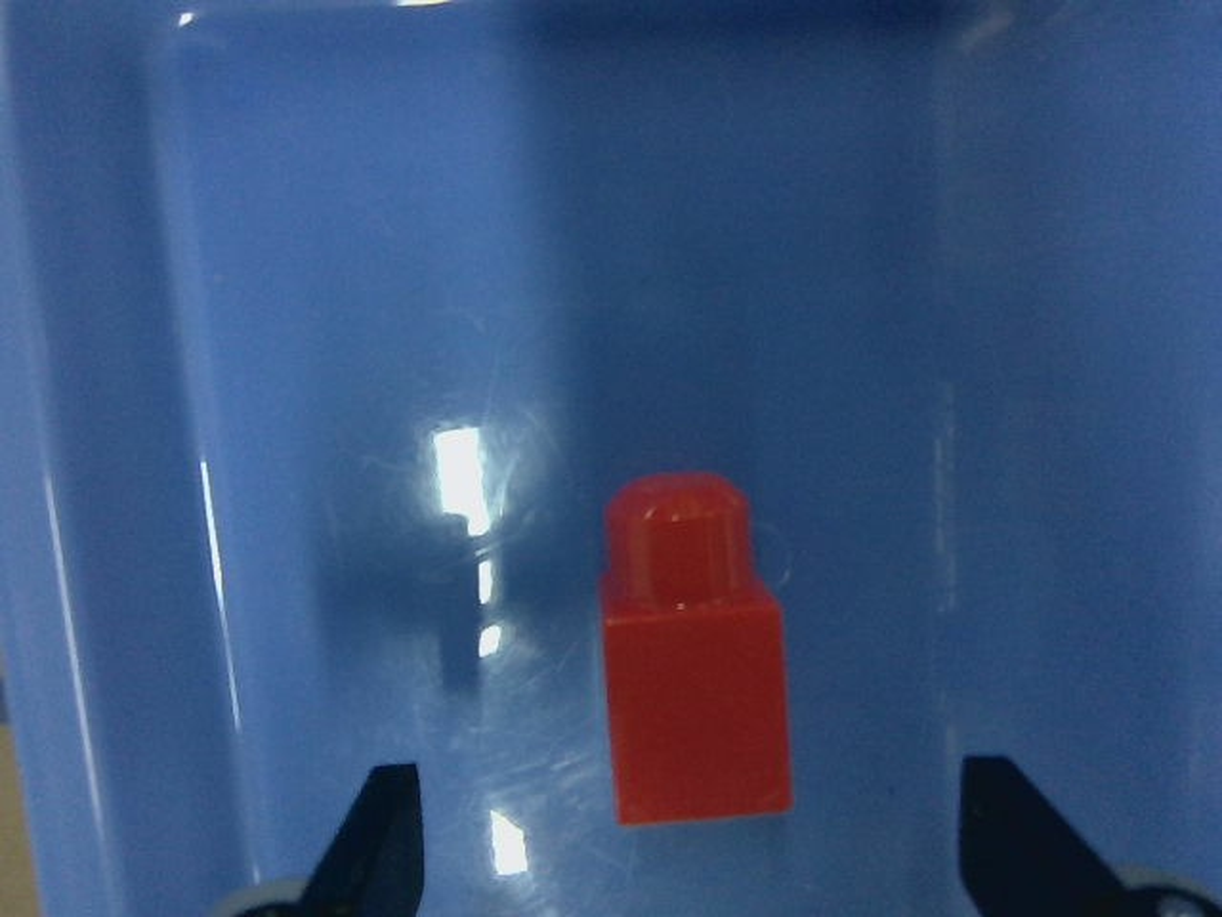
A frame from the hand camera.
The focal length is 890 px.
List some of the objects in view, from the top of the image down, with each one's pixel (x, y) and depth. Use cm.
1. blue plastic bin: [337, 339], 17.0 cm
2. red block: [694, 637], 15.1 cm

